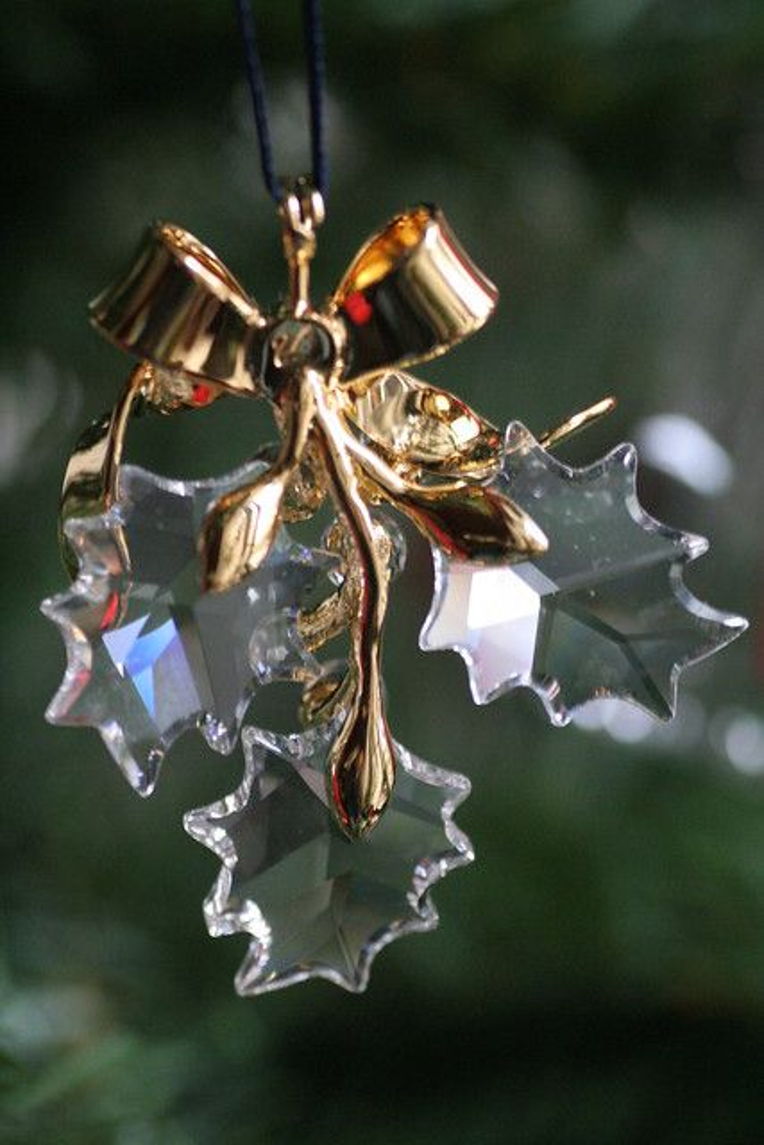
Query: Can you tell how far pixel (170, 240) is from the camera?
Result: 19.2 centimetres
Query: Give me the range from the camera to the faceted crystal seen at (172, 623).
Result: 19.3 centimetres
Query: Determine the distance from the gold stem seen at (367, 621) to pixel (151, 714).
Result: 2.0 centimetres
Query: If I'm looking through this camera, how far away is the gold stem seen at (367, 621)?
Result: 19.8 centimetres
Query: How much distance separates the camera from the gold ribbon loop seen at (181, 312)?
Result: 19.1 centimetres
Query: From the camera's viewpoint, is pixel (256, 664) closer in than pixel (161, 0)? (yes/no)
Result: yes
